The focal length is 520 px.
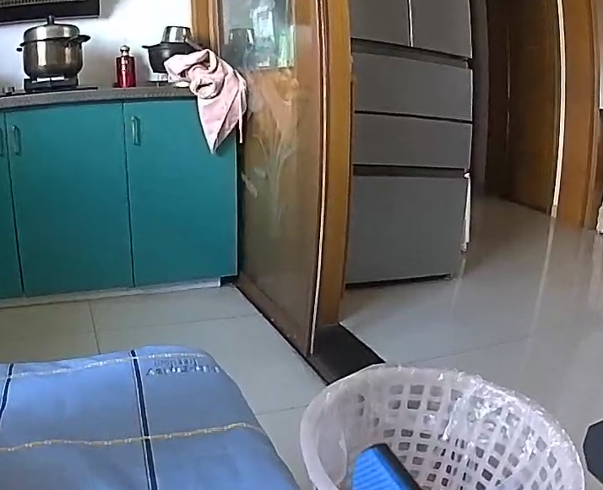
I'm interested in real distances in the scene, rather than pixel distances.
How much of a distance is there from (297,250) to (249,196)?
0.429 meters

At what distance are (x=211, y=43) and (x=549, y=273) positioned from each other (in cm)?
213.8

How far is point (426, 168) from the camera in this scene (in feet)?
7.151

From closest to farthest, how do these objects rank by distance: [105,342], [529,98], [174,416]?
[174,416], [105,342], [529,98]

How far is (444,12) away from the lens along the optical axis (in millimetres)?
2023

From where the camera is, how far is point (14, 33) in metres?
1.846

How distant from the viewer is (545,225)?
3.924 meters

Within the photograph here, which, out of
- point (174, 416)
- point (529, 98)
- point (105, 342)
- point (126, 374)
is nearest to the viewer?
point (174, 416)

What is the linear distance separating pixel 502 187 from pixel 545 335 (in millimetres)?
3190

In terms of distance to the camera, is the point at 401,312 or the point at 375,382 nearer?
the point at 375,382

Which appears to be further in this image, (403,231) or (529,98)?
(529,98)

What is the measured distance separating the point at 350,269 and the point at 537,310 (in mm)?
923

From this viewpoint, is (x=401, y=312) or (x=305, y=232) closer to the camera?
(x=305, y=232)

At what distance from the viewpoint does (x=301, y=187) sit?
1.550m

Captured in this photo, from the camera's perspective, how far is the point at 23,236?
5.412 feet

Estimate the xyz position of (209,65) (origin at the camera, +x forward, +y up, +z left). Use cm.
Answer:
(188.0, 68.6, 31.4)

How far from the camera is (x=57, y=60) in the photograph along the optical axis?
1.717m

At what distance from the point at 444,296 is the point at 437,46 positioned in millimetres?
1049

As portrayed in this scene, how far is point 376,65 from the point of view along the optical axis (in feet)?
6.361

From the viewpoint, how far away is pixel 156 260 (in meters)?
1.909

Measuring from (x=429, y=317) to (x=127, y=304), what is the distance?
3.836ft

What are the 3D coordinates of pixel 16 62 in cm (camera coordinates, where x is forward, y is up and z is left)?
(187.2, 81.7, 114.4)

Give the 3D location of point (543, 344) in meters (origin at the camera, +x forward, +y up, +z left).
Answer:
(1.875, -0.344, -0.982)
